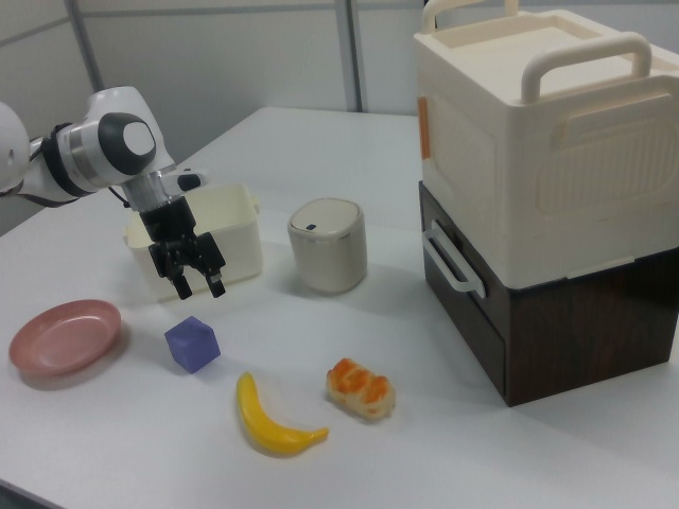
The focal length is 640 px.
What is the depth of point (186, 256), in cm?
100.7
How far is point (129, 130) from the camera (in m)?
0.883
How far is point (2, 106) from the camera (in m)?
0.672
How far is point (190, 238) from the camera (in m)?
1.005
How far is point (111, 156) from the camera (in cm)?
85.8
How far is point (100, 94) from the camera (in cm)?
92.6
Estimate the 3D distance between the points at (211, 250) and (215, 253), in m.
0.009
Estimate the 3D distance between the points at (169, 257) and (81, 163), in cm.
22.3
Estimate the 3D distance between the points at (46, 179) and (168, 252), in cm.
22.0
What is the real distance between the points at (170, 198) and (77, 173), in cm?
15.4
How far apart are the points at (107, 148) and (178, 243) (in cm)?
20.8
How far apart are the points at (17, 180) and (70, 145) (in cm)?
18.9
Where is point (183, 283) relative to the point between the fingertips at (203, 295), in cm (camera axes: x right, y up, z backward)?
-3.9, 1.8, -2.4
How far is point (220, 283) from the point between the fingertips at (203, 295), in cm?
5.9
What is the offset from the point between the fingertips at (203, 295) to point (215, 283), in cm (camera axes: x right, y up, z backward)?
3.0, 2.1, 4.8
